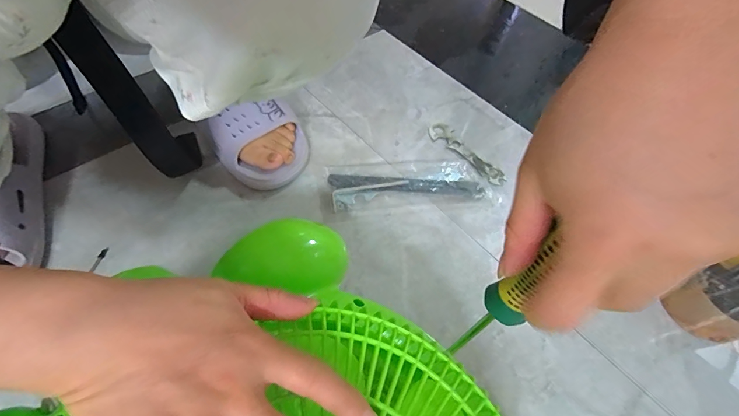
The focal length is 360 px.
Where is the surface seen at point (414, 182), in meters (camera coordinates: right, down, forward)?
(0.057, -0.033, 0.463)

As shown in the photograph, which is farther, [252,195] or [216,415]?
[252,195]

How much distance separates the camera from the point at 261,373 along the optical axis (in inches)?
6.79

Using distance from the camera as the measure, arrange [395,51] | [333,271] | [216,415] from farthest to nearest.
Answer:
[395,51] → [333,271] → [216,415]

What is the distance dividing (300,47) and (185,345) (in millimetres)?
154

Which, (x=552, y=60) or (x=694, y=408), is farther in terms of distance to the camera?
(x=552, y=60)

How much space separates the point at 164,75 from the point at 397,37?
52.5cm

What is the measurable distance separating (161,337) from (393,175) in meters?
0.351

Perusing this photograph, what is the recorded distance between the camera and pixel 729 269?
0.376 m

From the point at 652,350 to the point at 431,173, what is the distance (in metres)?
0.303

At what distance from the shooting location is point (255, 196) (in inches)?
17.29

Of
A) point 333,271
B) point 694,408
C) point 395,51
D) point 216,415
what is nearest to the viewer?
point 216,415

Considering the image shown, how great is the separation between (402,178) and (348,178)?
0.071 meters

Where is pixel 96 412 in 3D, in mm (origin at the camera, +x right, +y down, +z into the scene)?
(-113, 84, 146)

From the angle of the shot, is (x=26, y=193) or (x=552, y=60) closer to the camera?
(x=26, y=193)

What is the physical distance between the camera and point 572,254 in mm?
127

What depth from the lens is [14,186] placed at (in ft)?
1.227

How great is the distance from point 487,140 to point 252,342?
460mm

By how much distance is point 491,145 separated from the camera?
1.753ft

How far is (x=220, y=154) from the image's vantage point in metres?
0.446

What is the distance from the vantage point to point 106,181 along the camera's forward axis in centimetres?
43.7

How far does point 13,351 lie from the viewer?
0.454 feet

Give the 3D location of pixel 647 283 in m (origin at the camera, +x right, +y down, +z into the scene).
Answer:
(0.097, 0.026, 0.130)
